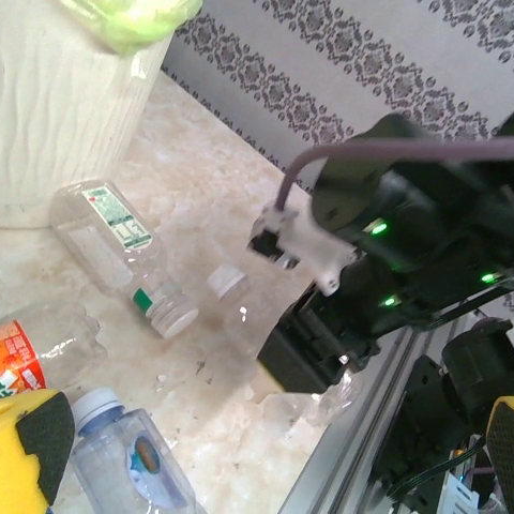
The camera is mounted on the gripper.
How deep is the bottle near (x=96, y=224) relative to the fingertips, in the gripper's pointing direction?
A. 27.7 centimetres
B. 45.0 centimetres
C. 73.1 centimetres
A

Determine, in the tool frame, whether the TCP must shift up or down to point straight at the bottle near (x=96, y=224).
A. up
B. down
B

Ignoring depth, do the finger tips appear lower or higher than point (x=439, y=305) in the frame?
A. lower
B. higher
A

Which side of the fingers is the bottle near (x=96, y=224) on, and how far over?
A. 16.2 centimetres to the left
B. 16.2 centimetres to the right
A

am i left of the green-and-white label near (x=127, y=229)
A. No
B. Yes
A

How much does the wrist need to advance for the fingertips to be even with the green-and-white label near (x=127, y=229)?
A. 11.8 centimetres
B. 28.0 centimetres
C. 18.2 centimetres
B

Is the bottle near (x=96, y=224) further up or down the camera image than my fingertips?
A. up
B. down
A

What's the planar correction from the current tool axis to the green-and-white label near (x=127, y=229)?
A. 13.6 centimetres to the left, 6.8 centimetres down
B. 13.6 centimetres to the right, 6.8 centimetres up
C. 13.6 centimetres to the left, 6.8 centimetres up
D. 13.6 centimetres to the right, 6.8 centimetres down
A

